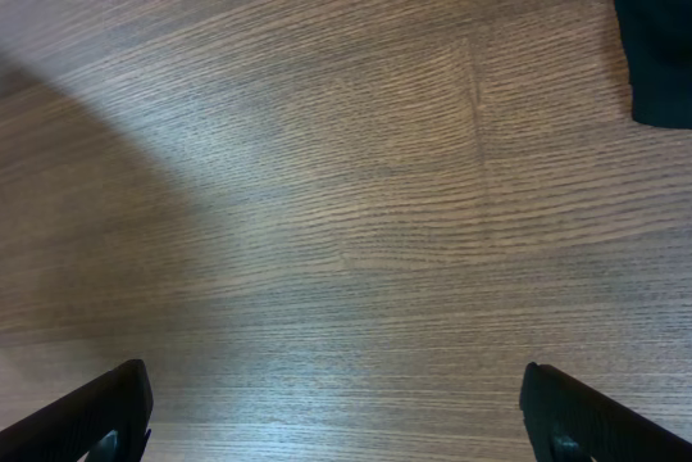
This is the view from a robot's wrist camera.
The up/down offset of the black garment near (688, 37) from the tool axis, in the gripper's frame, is 73 millimeters up.
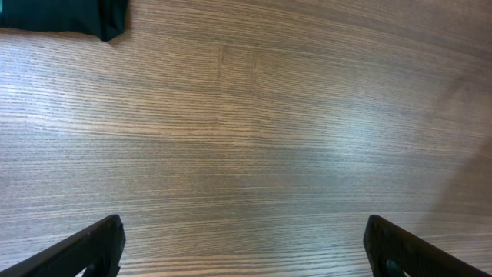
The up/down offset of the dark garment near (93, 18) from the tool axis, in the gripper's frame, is 72 millimeters up.
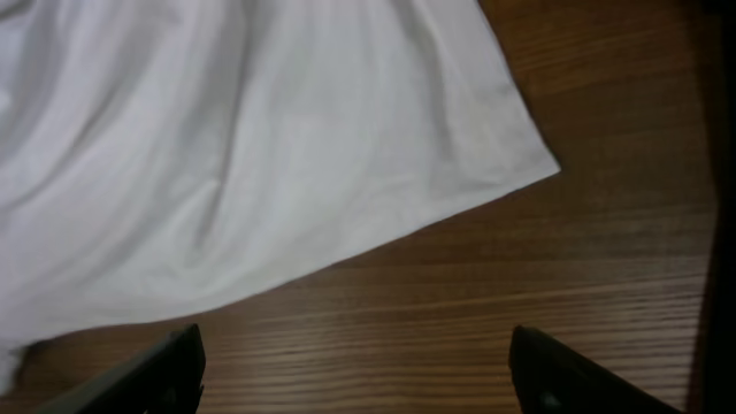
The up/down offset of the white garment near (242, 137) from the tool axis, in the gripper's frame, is 7 millimeters up.
